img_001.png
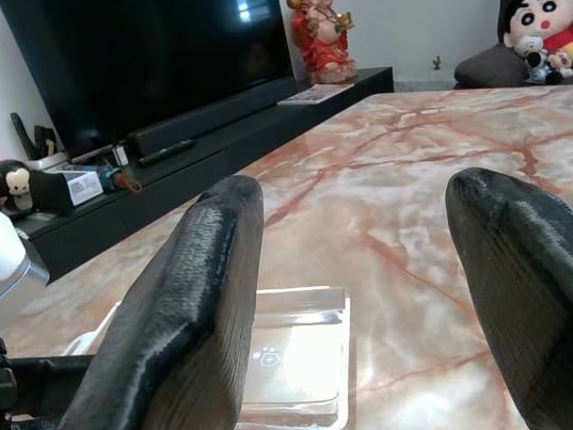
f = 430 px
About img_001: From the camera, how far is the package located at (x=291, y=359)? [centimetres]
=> 25.0 centimeters.
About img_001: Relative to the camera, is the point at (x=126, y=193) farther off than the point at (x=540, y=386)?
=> Yes.
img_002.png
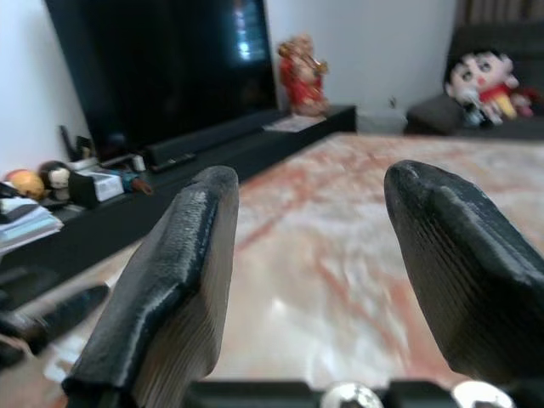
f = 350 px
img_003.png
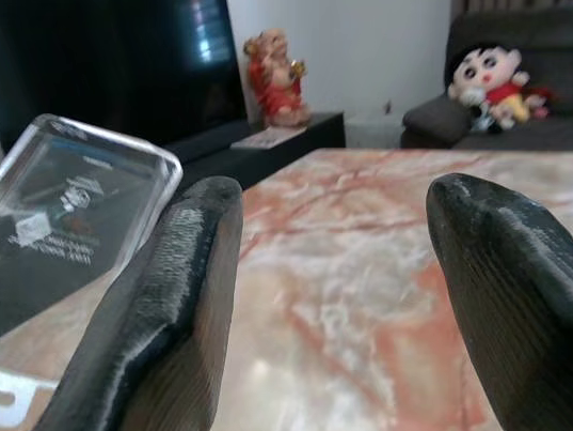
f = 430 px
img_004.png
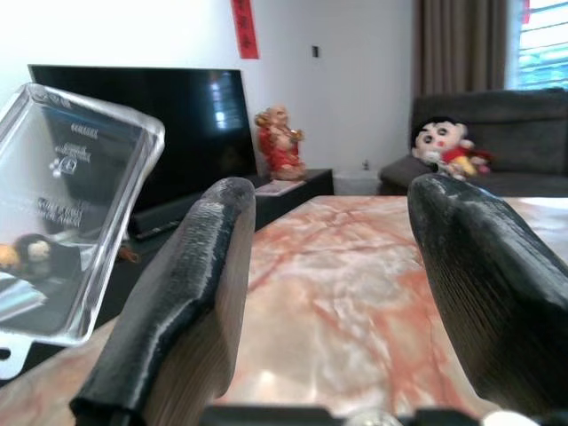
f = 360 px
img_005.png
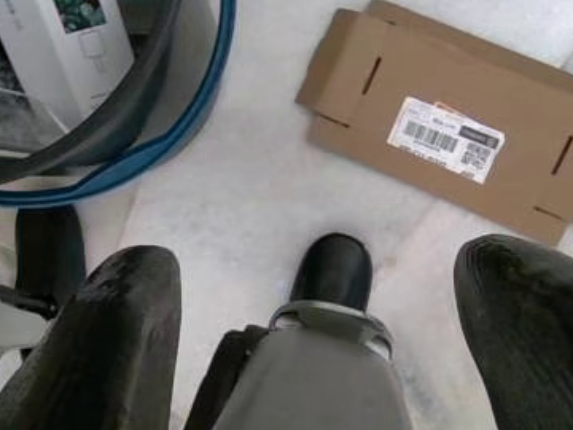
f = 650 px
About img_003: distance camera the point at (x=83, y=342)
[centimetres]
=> 5.6 centimeters.
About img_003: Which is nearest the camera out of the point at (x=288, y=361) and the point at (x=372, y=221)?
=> The point at (x=288, y=361).
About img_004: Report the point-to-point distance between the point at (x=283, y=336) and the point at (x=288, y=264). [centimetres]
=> 18.3 centimeters.
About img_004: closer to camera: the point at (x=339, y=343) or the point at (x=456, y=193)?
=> The point at (x=456, y=193).
